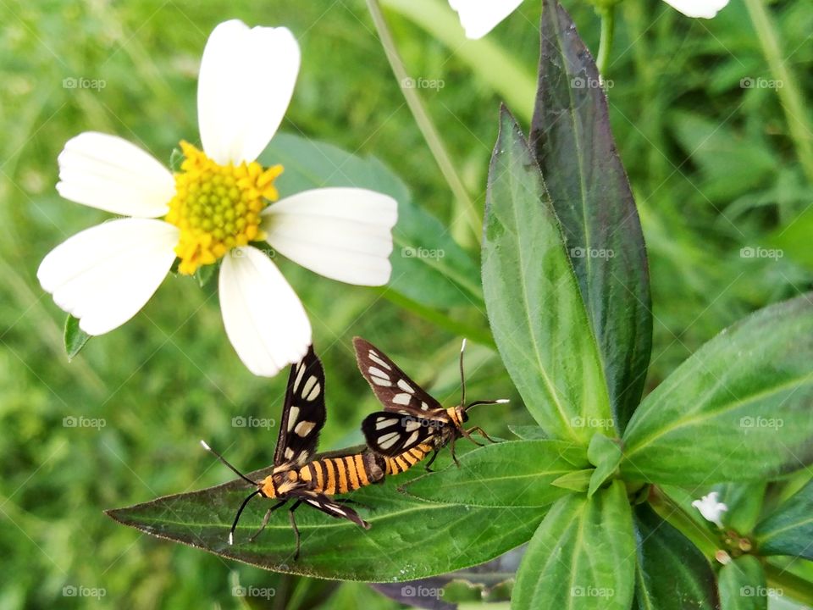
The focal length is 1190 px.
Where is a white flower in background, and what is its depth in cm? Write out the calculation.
Pixel: (215, 211)
Opposite edges: (42, 262), (390, 198)
Apparent size = sqrt((390 - 42)**2 + (262 - 198)**2) = 354 px
Real size ~ 3.5 cm
Distance = focal length * real size / apparent size = 1190 * 3.5 / 354 = 11.8 cm
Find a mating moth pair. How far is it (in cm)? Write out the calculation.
Pixel: (378, 429)
Opposite edges: (229, 533), (465, 385)
Apparent size = sqrt((465 - 229)**2 + (533 - 385)**2) = 279 px
Real size ~ 2.4 cm
Distance = focal length * real size / apparent size = 1190 * 2.4 / 279 = 10.2 cm
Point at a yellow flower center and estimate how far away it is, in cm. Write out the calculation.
Pixel: (218, 206)
Opposite edges: (179, 270), (251, 162)
Apparent size = sqrt((251 - 179)**2 + (270 - 162)**2) = 130 px
Real size ~ 1.3 cm
Distance = focal length * real size / apparent size = 1190 * 1.3 / 130 = 11.9 cm
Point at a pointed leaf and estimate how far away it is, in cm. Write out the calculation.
Pixel: (334, 539)
Opposite edges: (107, 512), (524, 539)
Apparent size = sqrt((524 - 107)**2 + (539 - 512)**2) = 418 px
Real size ~ 3.7 cm
Distance = focal length * real size / apparent size = 1190 * 3.7 / 418 = 10.5 cm
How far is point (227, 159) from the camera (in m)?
0.122
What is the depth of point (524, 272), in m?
0.108
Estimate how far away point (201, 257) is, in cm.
11.5
